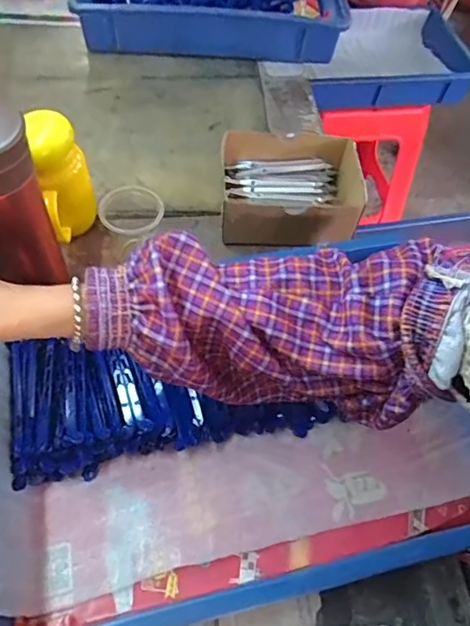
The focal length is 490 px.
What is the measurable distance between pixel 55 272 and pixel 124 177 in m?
0.186

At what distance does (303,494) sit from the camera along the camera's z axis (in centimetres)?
43.3

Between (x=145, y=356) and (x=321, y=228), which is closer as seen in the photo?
(x=145, y=356)

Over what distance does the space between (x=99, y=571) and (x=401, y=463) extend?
278 millimetres

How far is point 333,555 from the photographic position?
405 millimetres

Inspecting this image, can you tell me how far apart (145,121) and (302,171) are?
0.240 metres

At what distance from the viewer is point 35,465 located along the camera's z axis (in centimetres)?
40.2

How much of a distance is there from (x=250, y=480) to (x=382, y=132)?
2.896 ft

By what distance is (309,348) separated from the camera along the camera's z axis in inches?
12.90

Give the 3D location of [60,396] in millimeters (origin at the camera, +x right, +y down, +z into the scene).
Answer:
(-151, 72, 423)

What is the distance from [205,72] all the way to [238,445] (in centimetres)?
55.0

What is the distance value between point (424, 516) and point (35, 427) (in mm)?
343

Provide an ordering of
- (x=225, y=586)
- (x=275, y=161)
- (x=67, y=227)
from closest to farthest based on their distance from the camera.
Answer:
(x=225, y=586) → (x=67, y=227) → (x=275, y=161)

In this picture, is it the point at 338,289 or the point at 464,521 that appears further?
the point at 464,521

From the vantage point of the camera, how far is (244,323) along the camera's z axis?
12.61 inches

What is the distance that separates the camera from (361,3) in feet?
3.713

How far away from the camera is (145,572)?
38.4 centimetres

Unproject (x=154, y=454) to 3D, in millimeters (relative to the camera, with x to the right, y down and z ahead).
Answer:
(-73, 128, 442)

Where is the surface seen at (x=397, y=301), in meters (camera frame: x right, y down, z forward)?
(0.098, -0.007, 0.297)

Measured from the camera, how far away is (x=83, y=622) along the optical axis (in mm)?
373

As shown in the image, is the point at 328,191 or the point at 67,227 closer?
the point at 67,227

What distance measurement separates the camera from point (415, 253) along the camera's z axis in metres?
0.320

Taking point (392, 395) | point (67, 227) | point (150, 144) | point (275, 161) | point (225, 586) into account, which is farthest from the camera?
point (150, 144)
